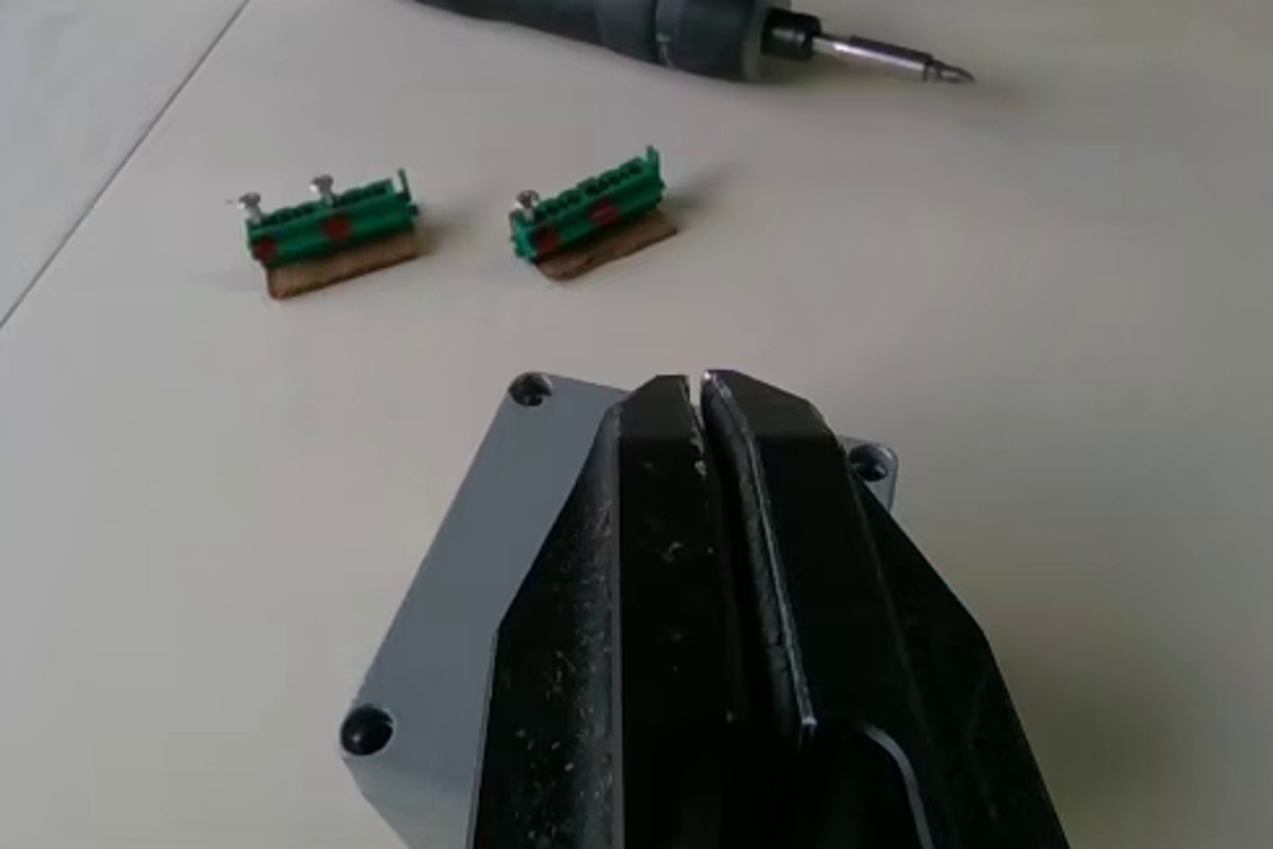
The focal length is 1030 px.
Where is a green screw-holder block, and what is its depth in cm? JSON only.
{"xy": [626, 191], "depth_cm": 28.6}
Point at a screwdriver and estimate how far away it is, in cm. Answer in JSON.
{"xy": [706, 14], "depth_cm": 30.7}
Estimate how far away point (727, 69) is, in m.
0.320
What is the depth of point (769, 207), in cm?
28.8
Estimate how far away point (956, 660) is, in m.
0.062
